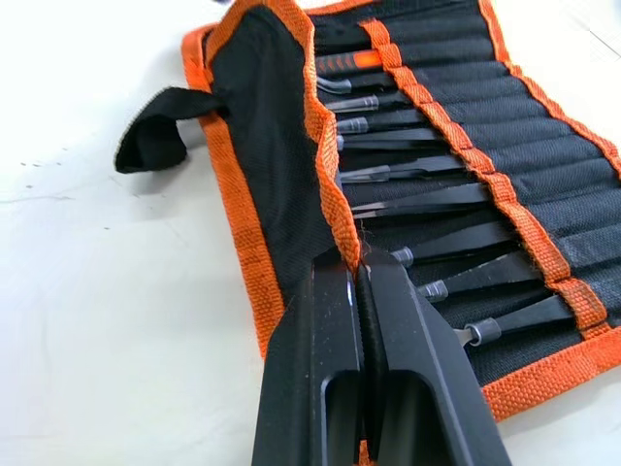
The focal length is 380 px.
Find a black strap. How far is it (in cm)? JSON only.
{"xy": [151, 146], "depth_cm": 14.9}
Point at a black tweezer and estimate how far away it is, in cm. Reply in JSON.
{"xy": [467, 196], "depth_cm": 14.1}
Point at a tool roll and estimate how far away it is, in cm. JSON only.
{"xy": [367, 125], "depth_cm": 16.1}
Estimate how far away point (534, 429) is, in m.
0.105
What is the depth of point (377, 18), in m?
0.201
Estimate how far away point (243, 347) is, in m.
0.117
